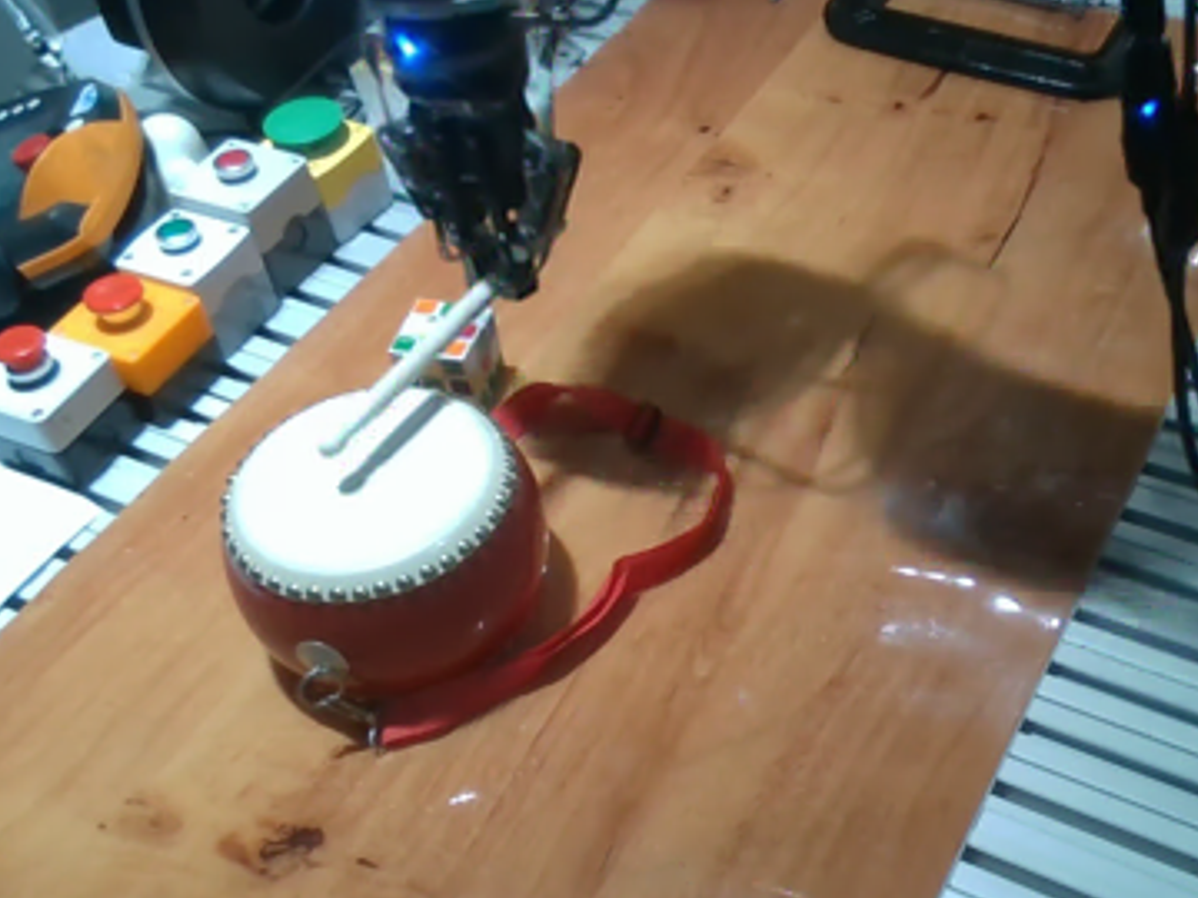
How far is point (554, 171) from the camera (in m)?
0.854
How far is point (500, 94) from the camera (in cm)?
84.3
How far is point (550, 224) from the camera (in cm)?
89.5
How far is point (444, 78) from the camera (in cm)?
82.8
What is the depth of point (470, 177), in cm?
88.9
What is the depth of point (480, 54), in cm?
82.6
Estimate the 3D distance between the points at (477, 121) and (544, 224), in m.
0.068
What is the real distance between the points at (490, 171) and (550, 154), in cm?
4.3
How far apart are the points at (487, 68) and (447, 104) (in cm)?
3.0
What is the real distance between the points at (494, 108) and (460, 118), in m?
0.027
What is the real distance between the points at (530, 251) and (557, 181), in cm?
6.2
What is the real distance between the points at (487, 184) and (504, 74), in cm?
6.5
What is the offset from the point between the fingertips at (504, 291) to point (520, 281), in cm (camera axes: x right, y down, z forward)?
1.5, -0.3, -2.2
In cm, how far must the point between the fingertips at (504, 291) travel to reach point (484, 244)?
3.0
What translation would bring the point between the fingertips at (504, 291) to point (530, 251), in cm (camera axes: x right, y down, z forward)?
2.1, -2.0, -2.6
